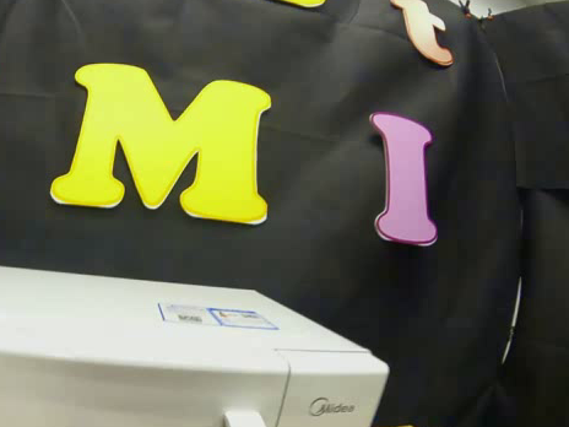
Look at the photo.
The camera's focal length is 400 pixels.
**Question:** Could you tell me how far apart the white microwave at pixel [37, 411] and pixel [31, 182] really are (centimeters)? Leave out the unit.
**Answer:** 45.4

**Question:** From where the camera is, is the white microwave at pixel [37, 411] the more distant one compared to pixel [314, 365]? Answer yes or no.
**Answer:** No.

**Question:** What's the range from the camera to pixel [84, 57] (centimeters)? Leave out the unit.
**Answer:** 54.3

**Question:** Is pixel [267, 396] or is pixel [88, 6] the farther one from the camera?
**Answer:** pixel [88, 6]

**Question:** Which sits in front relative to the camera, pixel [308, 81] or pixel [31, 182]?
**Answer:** pixel [31, 182]

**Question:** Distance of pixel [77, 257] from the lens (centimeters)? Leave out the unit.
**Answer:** 48.6

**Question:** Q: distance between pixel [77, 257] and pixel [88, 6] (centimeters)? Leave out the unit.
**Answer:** 52.1

